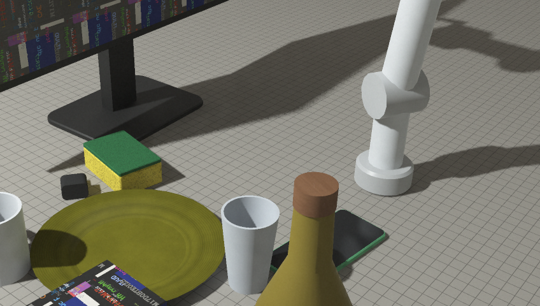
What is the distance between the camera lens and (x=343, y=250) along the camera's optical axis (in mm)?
892

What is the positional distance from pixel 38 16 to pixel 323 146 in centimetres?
46.0

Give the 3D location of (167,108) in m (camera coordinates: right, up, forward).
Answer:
(-0.171, 0.074, 1.197)

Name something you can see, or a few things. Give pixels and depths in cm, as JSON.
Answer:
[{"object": "sponge", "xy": [122, 162], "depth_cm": 98.9}, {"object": "cup", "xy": [249, 241], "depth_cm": 77.9}, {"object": "charger", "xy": [74, 186], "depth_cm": 96.7}, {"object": "monitor", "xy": [86, 34], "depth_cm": 106.1}]

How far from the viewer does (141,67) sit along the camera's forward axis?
136.1 centimetres

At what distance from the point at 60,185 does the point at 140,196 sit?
12.6cm

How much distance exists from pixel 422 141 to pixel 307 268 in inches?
27.66

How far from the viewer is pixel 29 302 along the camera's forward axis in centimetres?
80.2

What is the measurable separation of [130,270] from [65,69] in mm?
608

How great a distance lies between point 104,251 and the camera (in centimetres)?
87.8

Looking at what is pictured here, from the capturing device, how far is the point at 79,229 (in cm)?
90.8

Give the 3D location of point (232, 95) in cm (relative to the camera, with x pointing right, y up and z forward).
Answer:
(-6.7, 10.2, 127.4)

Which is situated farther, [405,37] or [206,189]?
[206,189]

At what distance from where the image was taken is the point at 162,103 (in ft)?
3.98

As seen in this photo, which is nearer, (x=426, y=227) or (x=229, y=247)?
(x=229, y=247)

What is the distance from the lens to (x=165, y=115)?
117.6 cm

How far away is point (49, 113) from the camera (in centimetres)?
116.4

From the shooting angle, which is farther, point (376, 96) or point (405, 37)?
point (376, 96)
